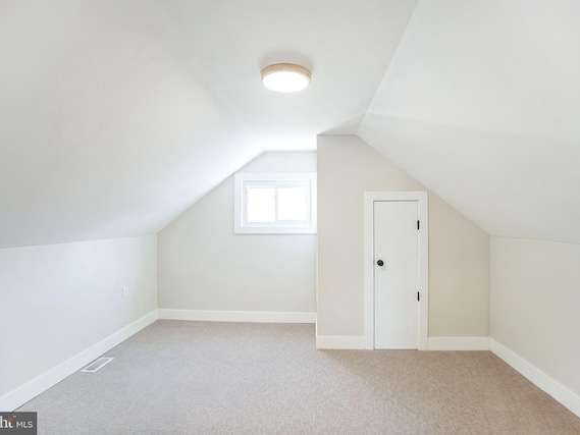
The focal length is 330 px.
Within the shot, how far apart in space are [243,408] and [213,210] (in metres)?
2.82

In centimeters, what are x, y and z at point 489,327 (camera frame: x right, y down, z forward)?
(216, 119, 357)

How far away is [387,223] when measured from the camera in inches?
144

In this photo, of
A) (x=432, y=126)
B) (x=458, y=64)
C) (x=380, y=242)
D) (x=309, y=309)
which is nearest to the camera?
(x=458, y=64)

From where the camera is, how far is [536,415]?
7.69 feet

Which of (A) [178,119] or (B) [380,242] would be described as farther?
(B) [380,242]

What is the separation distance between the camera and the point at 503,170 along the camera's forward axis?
2.15 m

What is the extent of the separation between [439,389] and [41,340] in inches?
130

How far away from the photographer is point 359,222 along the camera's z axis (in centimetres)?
366

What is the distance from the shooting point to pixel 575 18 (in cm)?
107

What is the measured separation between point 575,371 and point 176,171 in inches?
143

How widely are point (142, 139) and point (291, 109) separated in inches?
49.7

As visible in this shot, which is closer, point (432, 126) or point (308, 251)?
point (432, 126)

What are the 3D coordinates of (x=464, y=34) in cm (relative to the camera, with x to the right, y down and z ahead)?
(76, -80, 145)

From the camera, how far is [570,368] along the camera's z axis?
8.05 ft

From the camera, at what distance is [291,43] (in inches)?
73.4

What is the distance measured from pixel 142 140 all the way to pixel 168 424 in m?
1.97

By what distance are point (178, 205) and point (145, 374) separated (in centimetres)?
202

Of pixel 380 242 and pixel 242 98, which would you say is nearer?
pixel 242 98

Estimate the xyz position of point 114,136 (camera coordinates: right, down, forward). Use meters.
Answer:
(-1.10, -0.51, 2.09)

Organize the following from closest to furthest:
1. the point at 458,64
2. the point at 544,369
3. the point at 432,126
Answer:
the point at 458,64 → the point at 432,126 → the point at 544,369

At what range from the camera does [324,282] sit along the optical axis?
3655mm

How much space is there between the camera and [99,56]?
1.51m
